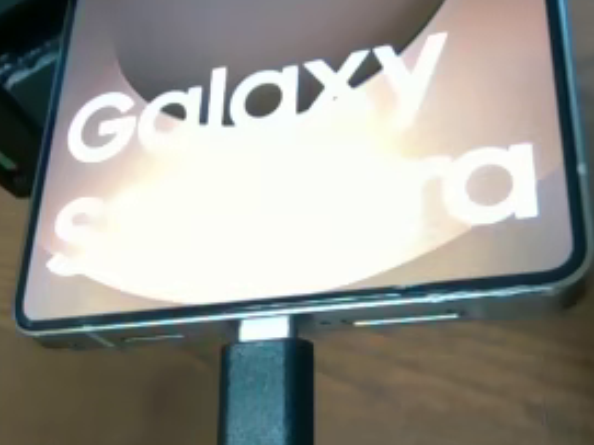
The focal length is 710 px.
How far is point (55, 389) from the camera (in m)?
0.431
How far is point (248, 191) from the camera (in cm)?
9.5
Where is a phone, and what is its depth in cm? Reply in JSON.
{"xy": [316, 167], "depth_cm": 9.3}
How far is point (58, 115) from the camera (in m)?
0.114
